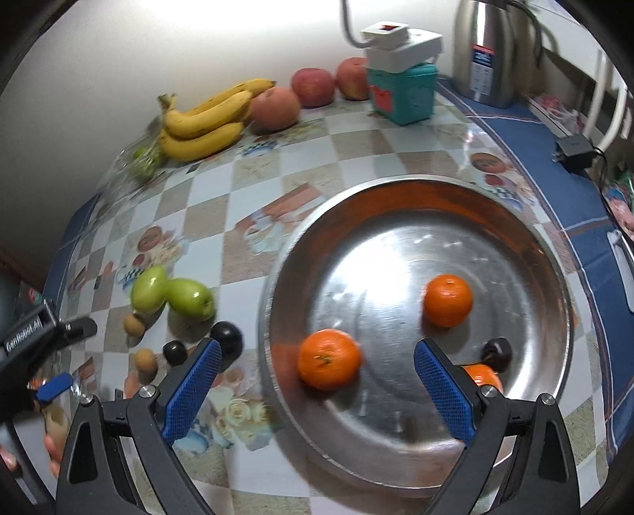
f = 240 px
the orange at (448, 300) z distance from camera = 13.7 cm
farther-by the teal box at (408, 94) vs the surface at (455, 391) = 15.7 cm
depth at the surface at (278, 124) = 30.0 cm
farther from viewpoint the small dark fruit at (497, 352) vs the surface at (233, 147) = the surface at (233, 147)
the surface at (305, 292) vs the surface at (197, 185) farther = the surface at (197, 185)
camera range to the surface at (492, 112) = 26.1 cm
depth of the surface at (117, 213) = 33.8 cm
